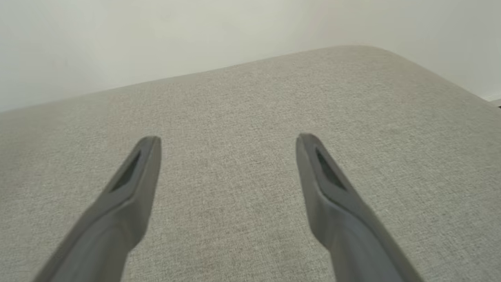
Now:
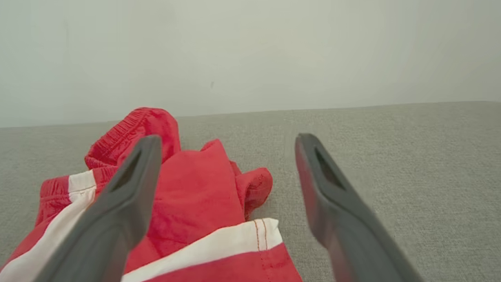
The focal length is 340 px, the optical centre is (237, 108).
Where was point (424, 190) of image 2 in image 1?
[270, 144]
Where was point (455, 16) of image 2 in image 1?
out of view
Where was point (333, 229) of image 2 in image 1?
on the gripper
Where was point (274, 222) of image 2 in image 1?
hidden
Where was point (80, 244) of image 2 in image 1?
on the gripper
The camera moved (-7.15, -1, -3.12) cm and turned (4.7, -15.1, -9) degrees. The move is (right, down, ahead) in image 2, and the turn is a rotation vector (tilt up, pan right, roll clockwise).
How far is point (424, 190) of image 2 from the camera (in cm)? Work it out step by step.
In image 1: (270, 144)
Lens distortion: small
Without the rotation = (270, 144) rotated by (-4.7, 15.1, 9) degrees = (357, 188)
Disparity in x = 357 - 424 = -67 px
Pixels from centre = 357 - 237 = 120 px
Depth = (focal length * move right - pixels from centre * move ahead) / disparity = (340 * (-7.15) - 120 * (-3.12)) / (-67) = (-2431 - (-374.4)) / (-67) = -2056.6 / (-67) = 30.7 cm
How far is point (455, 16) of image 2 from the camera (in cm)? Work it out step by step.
In image 1: out of view, so can't triangulate
Estimated depth ~ 55.5 cm
